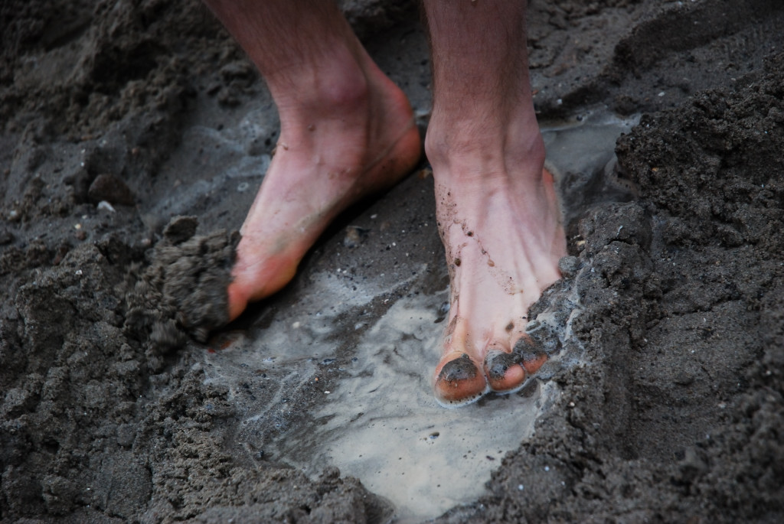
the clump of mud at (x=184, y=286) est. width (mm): 65
